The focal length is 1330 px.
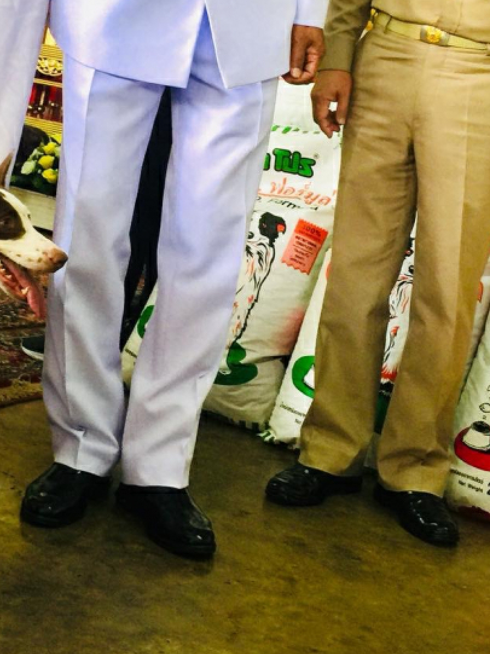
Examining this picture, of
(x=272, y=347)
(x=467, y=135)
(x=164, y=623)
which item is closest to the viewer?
(x=164, y=623)

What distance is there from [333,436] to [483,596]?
0.53 metres

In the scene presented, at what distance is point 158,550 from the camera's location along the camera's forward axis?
8.21 ft

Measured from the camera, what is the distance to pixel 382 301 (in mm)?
3018

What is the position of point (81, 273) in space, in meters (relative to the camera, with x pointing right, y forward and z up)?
(-0.30, 2.44, 0.10)

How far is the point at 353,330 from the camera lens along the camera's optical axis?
3.02m

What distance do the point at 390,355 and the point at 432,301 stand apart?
429 millimetres

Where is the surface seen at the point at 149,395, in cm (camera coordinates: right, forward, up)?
(-18, 255, -13)

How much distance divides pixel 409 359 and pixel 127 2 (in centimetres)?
114

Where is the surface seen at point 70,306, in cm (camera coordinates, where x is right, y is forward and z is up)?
(-32, 245, 4)

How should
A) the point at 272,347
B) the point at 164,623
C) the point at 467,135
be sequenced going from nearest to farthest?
the point at 164,623 < the point at 467,135 < the point at 272,347

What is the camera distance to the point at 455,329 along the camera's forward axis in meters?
2.96

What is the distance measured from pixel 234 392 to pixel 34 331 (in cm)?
80

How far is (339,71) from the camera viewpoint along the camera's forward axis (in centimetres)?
294

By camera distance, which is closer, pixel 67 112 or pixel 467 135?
pixel 67 112

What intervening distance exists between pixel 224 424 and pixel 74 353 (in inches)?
42.5

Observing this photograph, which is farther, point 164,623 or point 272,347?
point 272,347

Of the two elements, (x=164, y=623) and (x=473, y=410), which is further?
(x=473, y=410)

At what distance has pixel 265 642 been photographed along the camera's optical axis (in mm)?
2238

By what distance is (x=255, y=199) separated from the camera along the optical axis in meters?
2.57

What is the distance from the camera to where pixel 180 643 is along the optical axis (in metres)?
2.16

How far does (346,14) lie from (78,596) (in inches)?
57.1

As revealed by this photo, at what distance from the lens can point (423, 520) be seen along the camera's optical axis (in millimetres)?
2933
